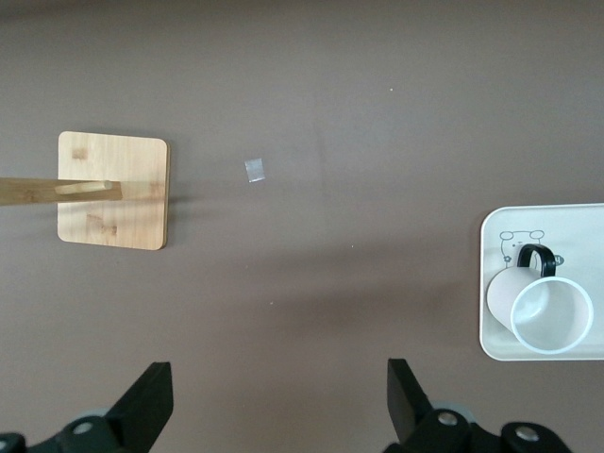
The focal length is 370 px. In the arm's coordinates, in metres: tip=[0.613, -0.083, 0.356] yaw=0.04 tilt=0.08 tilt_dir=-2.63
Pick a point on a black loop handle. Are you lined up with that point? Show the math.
Black loop handle: at (548, 260)
Where the gripper would land: (317, 241)
Error right in the image ≈ 0.283 m
Error up in the image ≈ -0.015 m
Image right, in the arm's axes = (cos(yaw), sin(yaw)) = (cos(0.04), sin(0.04)) = (0.999, 0.040)
Image up, in the arm's axes = (-sin(yaw), cos(yaw)) = (-0.040, 0.999)
Move = error right × image right + error up × image up = 0.283 × (0.999, 0.040) + (-0.015) × (-0.040, 0.999) = (0.283, -0.004) m
Target = tip + move = (0.613, -0.083) + (0.283, -0.004) = (0.896, -0.087) m
Length of the move = √(0.283² + (-0.004)²) = 0.283 m
Lined up (within 0.02 m)? 0.283 ≥ 0.02, so no
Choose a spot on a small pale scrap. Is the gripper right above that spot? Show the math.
Small pale scrap: at (255, 167)
Where the gripper would land: (317, 241)
Error right in the image ≈ -0.085 m
Error up in the image ≈ 0.107 m
Image right, in the arm's axes = (cos(yaw), sin(yaw)) = (cos(0.04), sin(0.04)) = (0.999, 0.040)
Image up, in the arm's axes = (-sin(yaw), cos(yaw)) = (-0.040, 0.999)
Move = error right × image right + error up × image up = -0.085 × (0.999, 0.040) + 0.107 × (-0.040, 0.999) = (-0.089, 0.103) m
Target = tip + move = (0.613, -0.083) + (-0.089, 0.103) = (0.524, 0.020) m
Length of the move = √((-0.089)² + 0.103²) = 0.136 m
Lined up (within 0.02 m)? 0.136 ≥ 0.02, so no
